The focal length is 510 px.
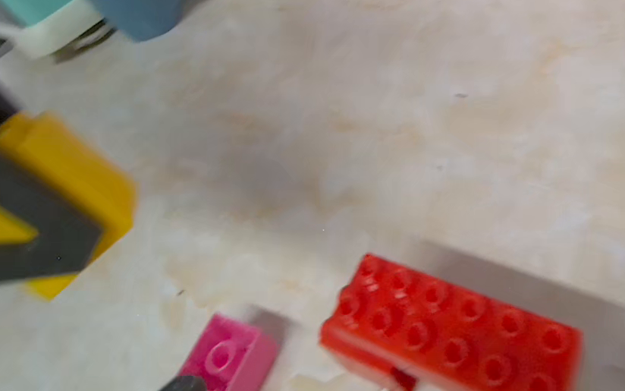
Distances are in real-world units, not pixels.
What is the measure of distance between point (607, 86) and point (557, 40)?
0.187ft

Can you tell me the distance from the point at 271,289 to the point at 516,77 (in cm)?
20.0

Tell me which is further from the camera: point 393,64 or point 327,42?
point 327,42

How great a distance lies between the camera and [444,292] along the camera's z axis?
0.201m

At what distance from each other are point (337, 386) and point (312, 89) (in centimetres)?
21.4

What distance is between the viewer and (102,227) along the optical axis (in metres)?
0.186

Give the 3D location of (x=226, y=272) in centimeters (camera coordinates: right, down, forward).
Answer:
(-4.6, 4.0, 34.3)

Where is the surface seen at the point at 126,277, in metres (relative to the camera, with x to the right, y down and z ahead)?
(-0.108, 0.043, 0.375)

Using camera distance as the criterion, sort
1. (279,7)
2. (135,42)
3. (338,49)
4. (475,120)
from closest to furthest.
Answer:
(475,120) → (338,49) → (279,7) → (135,42)

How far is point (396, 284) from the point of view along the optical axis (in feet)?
0.708

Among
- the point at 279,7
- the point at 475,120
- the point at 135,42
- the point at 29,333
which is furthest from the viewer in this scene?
the point at 135,42

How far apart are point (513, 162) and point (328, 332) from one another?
14.0 cm

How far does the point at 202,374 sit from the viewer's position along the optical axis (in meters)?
0.285

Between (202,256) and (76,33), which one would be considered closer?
(202,256)

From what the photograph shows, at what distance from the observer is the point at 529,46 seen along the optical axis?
1.106 ft

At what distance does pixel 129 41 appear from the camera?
57.0 cm

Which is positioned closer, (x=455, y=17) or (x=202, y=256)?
(x=202, y=256)

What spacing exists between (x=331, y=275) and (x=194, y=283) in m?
0.088

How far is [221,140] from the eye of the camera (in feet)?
1.374

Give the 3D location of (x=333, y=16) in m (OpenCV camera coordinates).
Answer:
(0.019, -0.152, 0.459)

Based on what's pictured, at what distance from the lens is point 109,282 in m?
0.379

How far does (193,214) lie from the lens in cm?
38.4

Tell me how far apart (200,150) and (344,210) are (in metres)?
0.143
